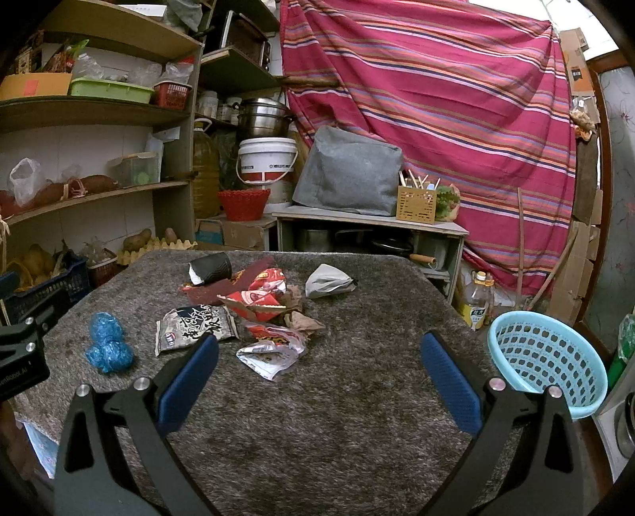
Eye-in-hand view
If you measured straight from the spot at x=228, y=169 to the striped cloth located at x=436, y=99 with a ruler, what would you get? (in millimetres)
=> 1173 millimetres.
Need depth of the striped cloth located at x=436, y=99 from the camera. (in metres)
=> 0.954 metres.
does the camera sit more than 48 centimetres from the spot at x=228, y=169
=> Yep.
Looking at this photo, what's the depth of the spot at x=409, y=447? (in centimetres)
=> 15.1 centimetres.
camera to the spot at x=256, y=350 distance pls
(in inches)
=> 9.8 inches.
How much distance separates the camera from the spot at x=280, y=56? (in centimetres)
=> 108.2 centimetres.
